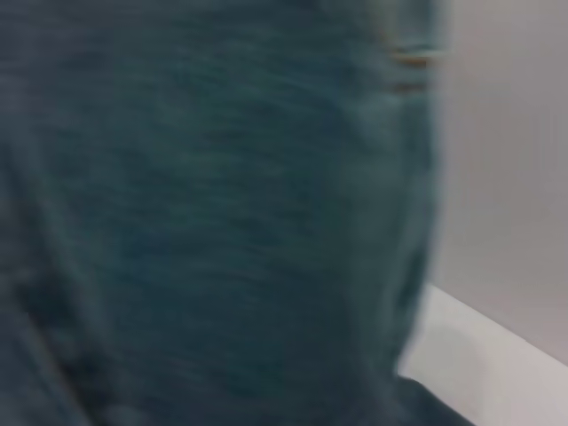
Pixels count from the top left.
- how far pixel (516, 174) from pixel (550, 182)
[cm] Return JSON.
- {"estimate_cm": 1.7}
- What's the camera's distance to pixel (502, 324) in cm? Return JSON.
- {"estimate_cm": 32.7}
- distance camera pixel (467, 122)
[cm] Return JSON.
- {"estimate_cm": 28.3}
- Distance between pixel (450, 51) and pixel (502, 324) please
[cm] Return JSON.
- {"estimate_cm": 16.5}
- What's the distance from my viewpoint to pixel (450, 51) in cm? Return JSON.
- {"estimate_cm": 27.0}
